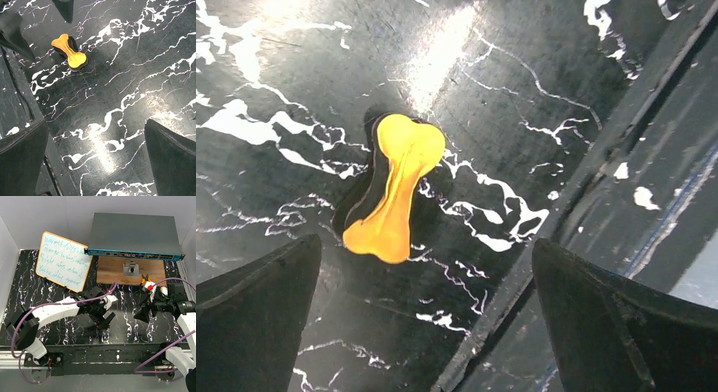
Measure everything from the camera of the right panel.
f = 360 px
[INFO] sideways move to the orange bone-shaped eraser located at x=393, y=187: Left: 1.5 centimetres.
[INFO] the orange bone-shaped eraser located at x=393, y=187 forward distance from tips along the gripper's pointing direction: 3.4 centimetres.
